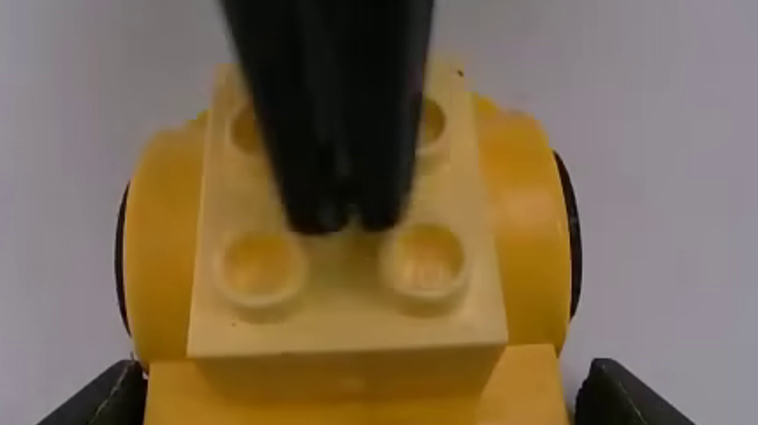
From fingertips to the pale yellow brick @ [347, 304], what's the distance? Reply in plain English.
From the fingertips, the distance to the pale yellow brick @ [347, 304] comes to 1.1 inches.
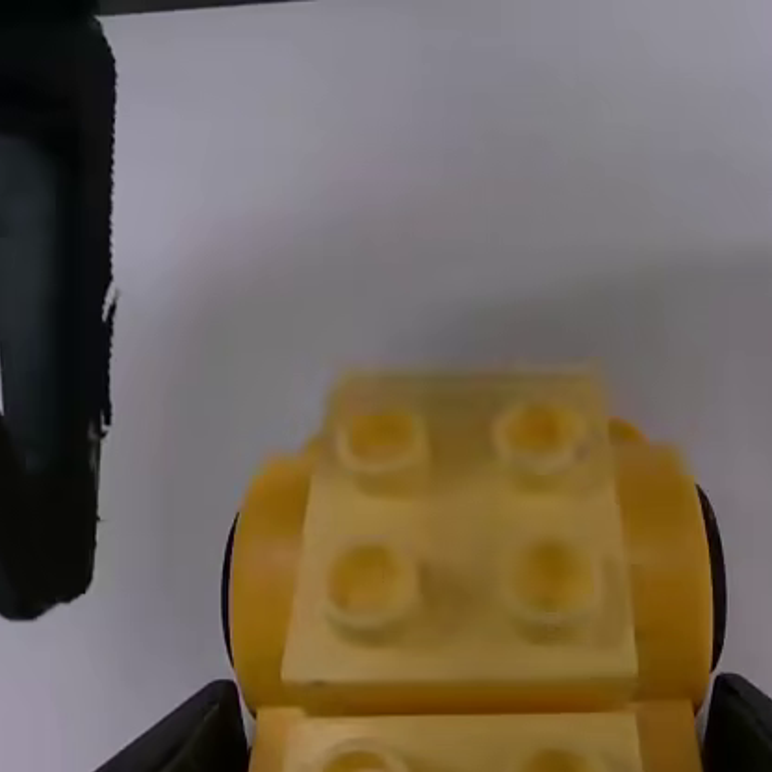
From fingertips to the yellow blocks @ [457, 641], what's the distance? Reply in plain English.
From the fingertips, the distance to the yellow blocks @ [457, 641] comes to 1.3 inches.
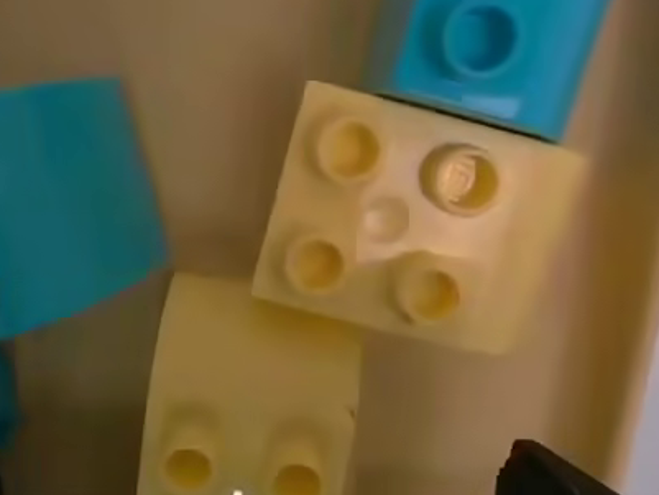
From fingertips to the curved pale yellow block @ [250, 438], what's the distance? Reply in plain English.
From the fingertips, the distance to the curved pale yellow block @ [250, 438] comes to 0.3 inches.
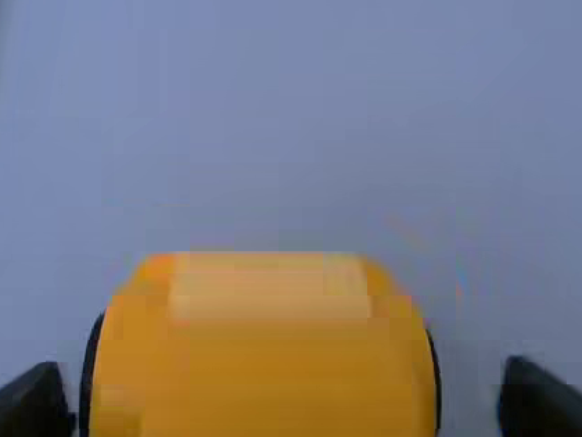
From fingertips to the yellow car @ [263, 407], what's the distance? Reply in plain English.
From the fingertips, the distance to the yellow car @ [263, 407] comes to 1.1 inches.
